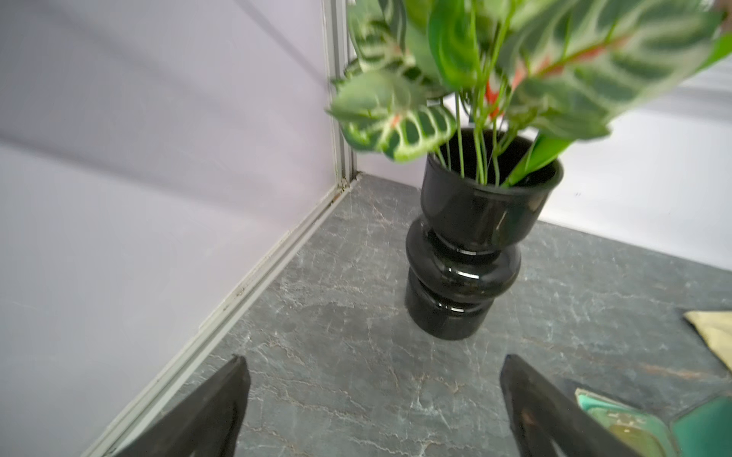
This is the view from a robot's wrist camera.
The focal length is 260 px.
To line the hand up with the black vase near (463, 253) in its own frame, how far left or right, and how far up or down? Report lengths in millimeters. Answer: 78 mm right, 26 mm down
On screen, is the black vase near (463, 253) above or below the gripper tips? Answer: above
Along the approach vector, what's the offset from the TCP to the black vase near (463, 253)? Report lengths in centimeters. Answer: about 11.5 cm
